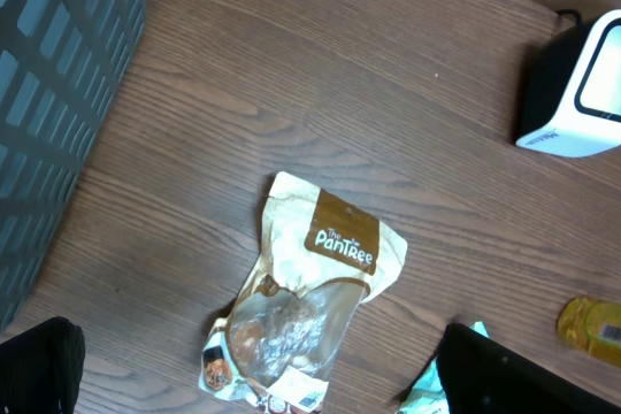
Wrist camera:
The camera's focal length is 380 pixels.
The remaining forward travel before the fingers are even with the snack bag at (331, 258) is 20.9 centimetres.
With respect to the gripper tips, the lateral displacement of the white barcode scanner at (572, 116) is 30.2 centimetres right.
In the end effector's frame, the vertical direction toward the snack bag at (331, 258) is down.
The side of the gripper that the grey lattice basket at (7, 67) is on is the left.
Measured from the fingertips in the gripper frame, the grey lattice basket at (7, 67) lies 10.9 centimetres left, 5.6 centimetres up and 10.1 centimetres forward.
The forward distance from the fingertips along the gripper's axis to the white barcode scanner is 28.7 centimetres.
